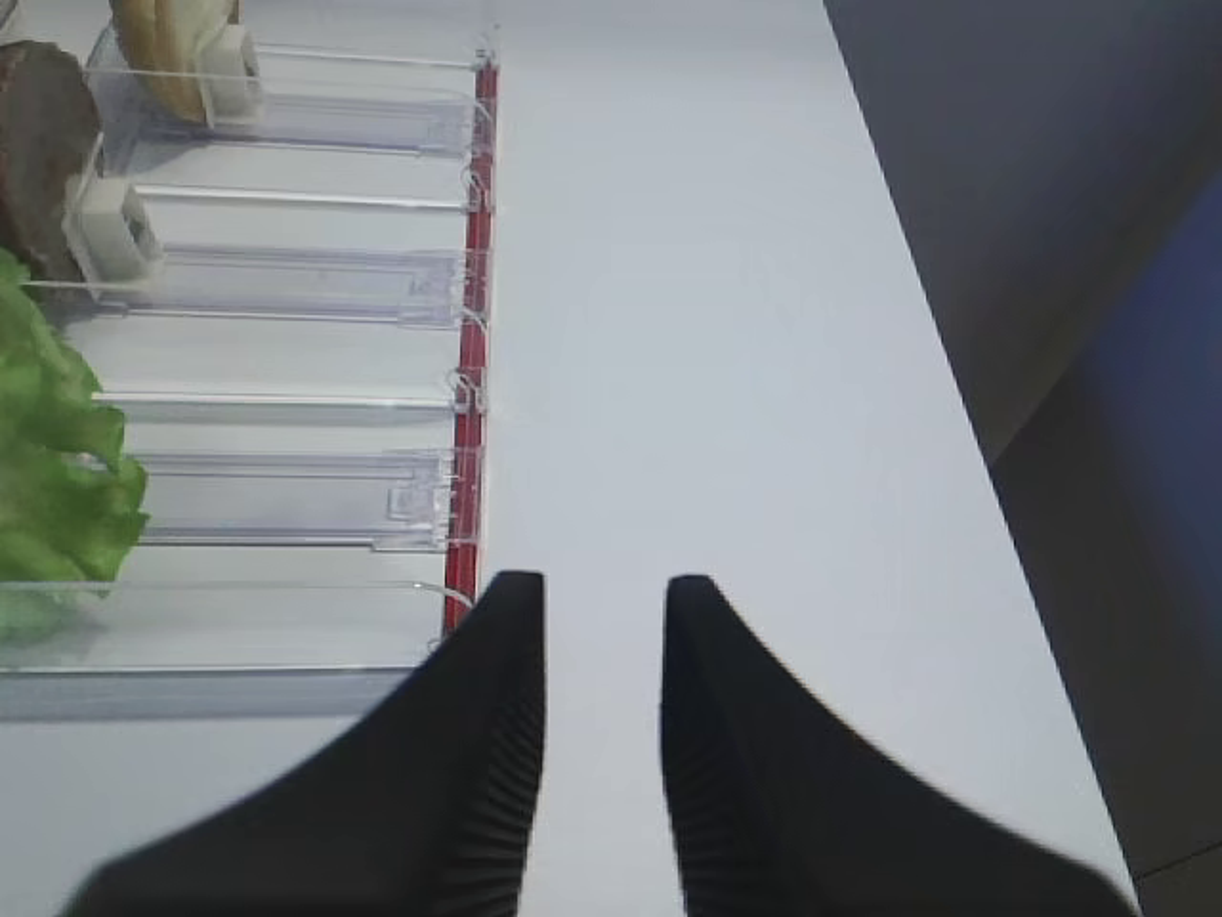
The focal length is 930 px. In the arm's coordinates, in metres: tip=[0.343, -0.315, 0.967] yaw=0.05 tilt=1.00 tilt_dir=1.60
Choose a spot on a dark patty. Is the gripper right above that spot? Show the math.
Dark patty: at (35, 125)
Going straight down, the gripper lands at: (583, 882)
Gap right in the picture: about -0.189 m
Gap up in the picture: about 0.214 m
Picture right, in the arm's axes = (cos(yaw), sin(yaw)) = (cos(0.05), sin(0.05)) = (0.999, 0.050)
Picture up, in the arm's axes = (-sin(yaw), cos(yaw)) = (-0.050, 0.999)
Move = gap right * picture right + gap up * picture up = -0.189 * (0.999, 0.050) + 0.214 * (-0.050, 0.999) = (-0.200, 0.204) m
New position = tip + move = (0.343, -0.315) + (-0.200, 0.204) = (0.143, -0.111) m
Distance to move = sqrt((-0.200)^2 + 0.204^2) = 0.286 m
Lined up (within 0.02 m)? 0.286 >= 0.02, so no
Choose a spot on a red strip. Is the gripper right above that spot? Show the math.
Red strip: at (472, 365)
Going straight down, the gripper lands at: (583, 882)
Gap right in the picture: about -0.049 m
Gap up in the picture: about 0.188 m
Picture right, in the arm's axes = (cos(yaw), sin(yaw)) = (cos(0.05), sin(0.05)) = (0.999, 0.050)
Picture up, in the arm's axes = (-sin(yaw), cos(yaw)) = (-0.050, 0.999)
Move = gap right * picture right + gap up * picture up = -0.049 * (0.999, 0.050) + 0.188 * (-0.050, 0.999) = (-0.058, 0.185) m
New position = tip + move = (0.343, -0.315) + (-0.058, 0.185) = (0.285, -0.130) m
Distance to move = sqrt((-0.058)^2 + 0.185^2) = 0.194 m
Lined up (within 0.02 m)? 0.194 >= 0.02, so no
